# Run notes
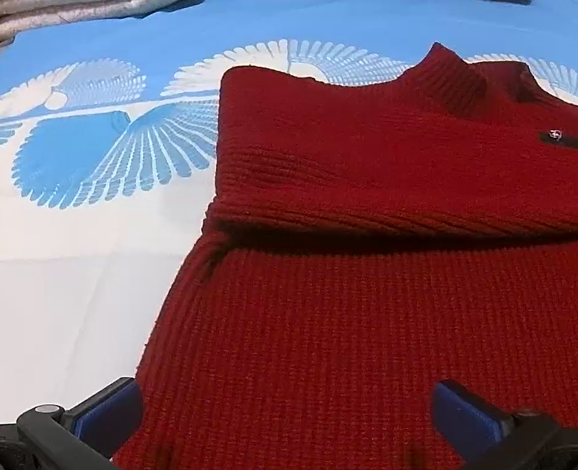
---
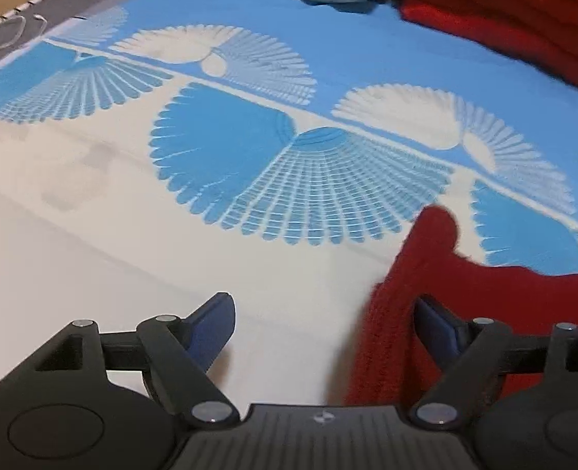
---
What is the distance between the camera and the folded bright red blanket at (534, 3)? 0.474 m from the camera.
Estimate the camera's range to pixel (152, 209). Estimated at 0.268 m.
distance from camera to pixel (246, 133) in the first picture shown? About 0.319 m from the camera.
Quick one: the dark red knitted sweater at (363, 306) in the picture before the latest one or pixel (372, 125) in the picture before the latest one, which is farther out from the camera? Pixel (372, 125) in the picture before the latest one is farther.
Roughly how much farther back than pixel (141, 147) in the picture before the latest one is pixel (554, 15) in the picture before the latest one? About 0.285 m further away.
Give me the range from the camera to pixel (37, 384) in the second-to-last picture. Looks like 0.225 m.
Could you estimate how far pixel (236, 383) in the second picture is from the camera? The depth is 0.200 m.
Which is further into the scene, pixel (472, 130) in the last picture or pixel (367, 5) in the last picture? Pixel (367, 5) in the last picture is the farther one.
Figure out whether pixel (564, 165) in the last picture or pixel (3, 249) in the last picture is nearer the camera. It's pixel (3, 249) in the last picture.
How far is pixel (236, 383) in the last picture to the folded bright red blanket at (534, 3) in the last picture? The distance is about 0.706 m.
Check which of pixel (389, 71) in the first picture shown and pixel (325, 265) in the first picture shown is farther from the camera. Pixel (389, 71) in the first picture shown is further.
